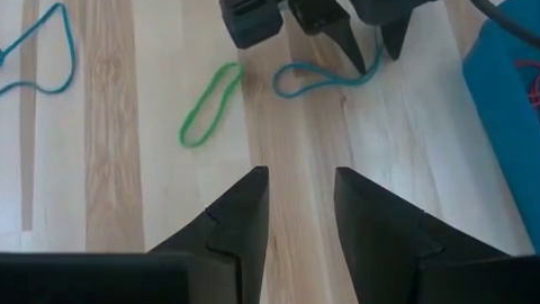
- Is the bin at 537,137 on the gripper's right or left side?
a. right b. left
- a
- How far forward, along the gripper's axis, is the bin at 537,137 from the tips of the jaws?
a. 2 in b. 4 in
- b
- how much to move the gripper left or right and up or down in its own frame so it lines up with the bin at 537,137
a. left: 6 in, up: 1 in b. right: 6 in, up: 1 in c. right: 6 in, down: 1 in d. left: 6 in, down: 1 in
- c
